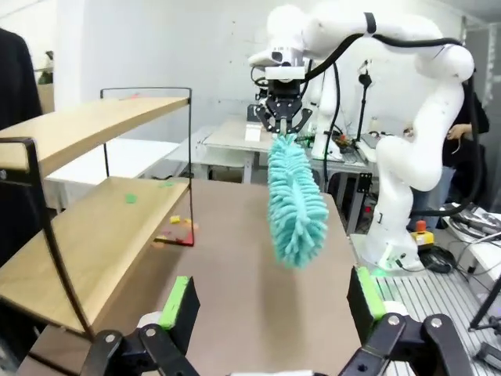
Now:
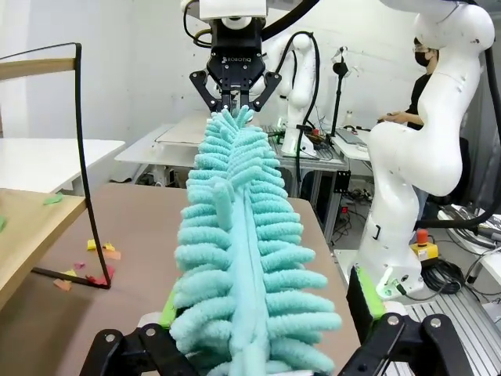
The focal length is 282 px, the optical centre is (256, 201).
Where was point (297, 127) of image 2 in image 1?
[325, 133]
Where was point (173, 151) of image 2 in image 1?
[215, 152]
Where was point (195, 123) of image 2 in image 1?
[232, 127]
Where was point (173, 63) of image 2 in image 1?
[211, 69]
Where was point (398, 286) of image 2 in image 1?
[397, 260]
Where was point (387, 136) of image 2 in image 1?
[389, 147]
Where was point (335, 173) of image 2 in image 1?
[358, 175]
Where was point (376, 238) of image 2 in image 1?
[379, 222]
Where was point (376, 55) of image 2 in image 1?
[400, 64]
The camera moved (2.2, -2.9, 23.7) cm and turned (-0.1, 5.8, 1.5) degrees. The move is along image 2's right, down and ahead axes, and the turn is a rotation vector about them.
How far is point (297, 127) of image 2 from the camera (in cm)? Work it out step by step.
In image 1: (325, 133)
Lens distortion: small
With the camera's turn undone = (325, 133) rotated by (0.1, -5.8, -1.5) degrees = (294, 132)
Shift in y = 132 − 127 = 5 px, too small to triangulate
Depth ≈ 162.0 cm
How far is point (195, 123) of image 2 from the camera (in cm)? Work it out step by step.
In image 1: (232, 127)
Lens distortion: small
With the camera's turn undone = (232, 127) rotated by (0.1, -5.8, -1.5) degrees = (201, 126)
Shift in x = 201 − 195 = 6 px, too small to triangulate
Depth ≈ 191.4 cm
